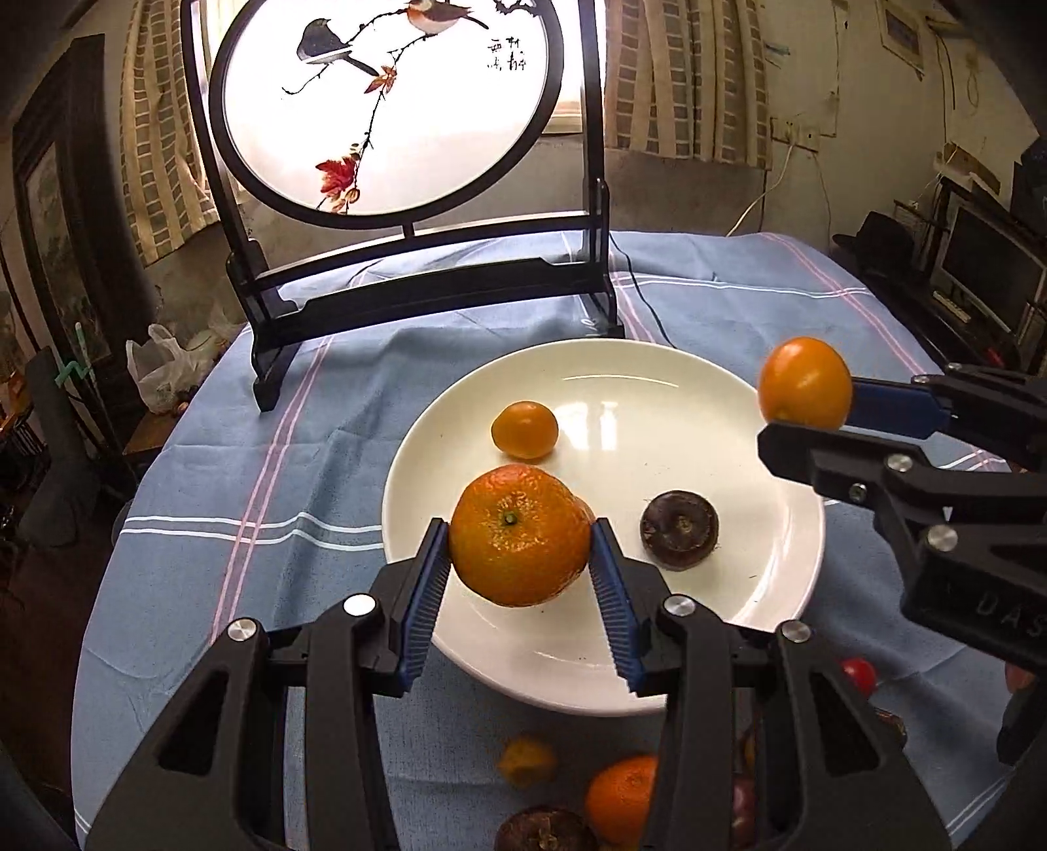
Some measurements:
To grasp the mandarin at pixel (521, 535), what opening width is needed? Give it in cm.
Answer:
4.1 cm.
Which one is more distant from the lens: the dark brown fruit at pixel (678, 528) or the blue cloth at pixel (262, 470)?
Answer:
The blue cloth.
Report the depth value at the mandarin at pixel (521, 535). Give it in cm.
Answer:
10.4 cm.
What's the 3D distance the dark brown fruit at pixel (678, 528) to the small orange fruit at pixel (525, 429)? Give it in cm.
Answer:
10.7 cm.
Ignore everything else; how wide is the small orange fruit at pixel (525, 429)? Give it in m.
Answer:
0.040 m.
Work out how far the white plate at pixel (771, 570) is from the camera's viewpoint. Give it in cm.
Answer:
17.8 cm.
